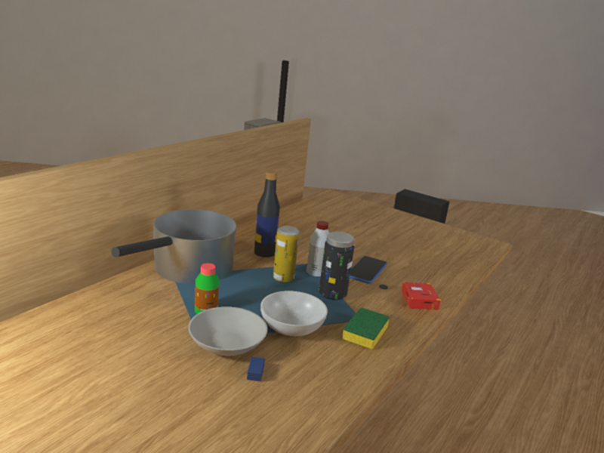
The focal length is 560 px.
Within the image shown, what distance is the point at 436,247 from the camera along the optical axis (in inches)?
66.48

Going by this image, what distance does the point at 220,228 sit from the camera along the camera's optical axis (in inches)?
57.42

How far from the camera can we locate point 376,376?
1.067 meters

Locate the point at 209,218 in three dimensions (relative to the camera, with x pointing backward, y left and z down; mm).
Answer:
(-1462, 242, -21)

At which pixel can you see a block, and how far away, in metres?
[256, 369], 1.018 metres

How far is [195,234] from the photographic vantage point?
1.479 m

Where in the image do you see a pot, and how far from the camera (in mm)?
(187, 253), 1288 mm

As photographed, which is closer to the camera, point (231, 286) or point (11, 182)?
point (11, 182)

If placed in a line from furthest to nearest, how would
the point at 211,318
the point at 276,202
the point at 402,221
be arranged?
1. the point at 402,221
2. the point at 276,202
3. the point at 211,318

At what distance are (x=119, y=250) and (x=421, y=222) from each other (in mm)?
1074

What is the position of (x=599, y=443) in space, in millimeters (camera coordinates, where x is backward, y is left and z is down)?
(-2225, -1188, 866)

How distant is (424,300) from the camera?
4.320 ft

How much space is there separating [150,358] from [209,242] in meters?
0.329

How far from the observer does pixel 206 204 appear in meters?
1.721

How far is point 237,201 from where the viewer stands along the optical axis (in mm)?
1849

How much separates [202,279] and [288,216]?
0.666 m

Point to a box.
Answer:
(420, 296)

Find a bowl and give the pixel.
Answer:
[293, 312]

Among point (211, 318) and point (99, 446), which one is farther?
point (211, 318)

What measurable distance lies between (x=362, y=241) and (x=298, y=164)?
548 millimetres

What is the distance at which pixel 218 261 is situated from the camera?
1.328 meters
